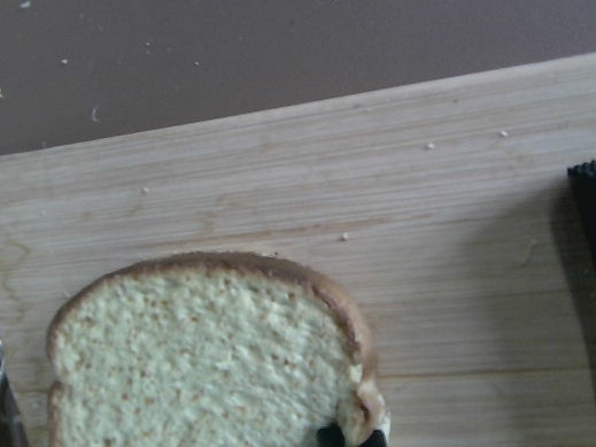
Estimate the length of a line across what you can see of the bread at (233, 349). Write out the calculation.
Physical size: about 10.4 cm
Edge pixels: (47, 349), (372, 349)
Size in the image = 372 - 47 = 325 px
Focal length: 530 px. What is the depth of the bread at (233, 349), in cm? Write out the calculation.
Depth = focal length * physical size / size in the image = 530 * 10.4 / 325 = 17.0 cm
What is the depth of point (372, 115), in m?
0.161
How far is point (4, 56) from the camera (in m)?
0.210
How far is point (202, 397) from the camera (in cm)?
15.9
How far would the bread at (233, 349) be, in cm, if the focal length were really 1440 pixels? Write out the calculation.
Depth = focal length * physical size / size in the image = 1440 * 10.4 / 325 = 46.1 cm
